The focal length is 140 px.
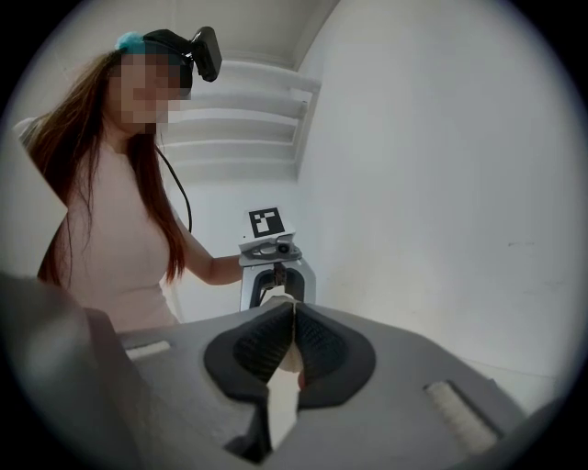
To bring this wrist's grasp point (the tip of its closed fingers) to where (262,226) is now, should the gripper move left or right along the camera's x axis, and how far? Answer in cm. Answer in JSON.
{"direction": "left", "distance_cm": 4.2}

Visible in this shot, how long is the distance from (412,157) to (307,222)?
0.736 meters

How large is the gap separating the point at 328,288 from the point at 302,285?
2.150 ft

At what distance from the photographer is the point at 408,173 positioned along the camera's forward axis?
31.9cm

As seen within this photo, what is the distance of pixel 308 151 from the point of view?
861 mm

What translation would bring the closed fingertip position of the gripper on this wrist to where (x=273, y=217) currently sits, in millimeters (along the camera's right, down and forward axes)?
(-26, -80, 119)

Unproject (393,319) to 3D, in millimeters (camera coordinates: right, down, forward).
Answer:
(356, 308, 381)

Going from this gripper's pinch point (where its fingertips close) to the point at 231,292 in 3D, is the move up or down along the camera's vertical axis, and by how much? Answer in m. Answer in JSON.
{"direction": "down", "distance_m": 0.386}

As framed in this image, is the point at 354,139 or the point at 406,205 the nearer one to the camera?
the point at 406,205

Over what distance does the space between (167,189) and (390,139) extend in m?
1.322

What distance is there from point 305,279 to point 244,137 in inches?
49.19

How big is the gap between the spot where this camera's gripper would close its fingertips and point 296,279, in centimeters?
10.9

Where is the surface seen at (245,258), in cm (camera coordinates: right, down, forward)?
(-7.5, 4.0, 21.1)

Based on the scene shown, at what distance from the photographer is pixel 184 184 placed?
844 mm

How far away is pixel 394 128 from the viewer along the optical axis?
1.048ft

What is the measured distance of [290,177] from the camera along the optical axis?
1097 millimetres

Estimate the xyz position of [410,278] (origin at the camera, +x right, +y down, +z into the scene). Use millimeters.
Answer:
(358, 139, 339)

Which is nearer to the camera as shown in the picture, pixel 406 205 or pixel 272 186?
pixel 406 205

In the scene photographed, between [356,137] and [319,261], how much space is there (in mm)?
694

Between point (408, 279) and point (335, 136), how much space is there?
687mm

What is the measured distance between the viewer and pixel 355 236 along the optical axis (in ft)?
1.844

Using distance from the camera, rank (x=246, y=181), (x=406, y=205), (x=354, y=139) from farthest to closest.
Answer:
(x=246, y=181)
(x=354, y=139)
(x=406, y=205)

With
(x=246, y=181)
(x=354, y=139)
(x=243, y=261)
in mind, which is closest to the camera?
(x=243, y=261)

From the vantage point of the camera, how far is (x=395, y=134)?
324mm

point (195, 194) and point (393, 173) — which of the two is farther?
point (195, 194)

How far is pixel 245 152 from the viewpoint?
999 millimetres

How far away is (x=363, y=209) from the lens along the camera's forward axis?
0.506 meters
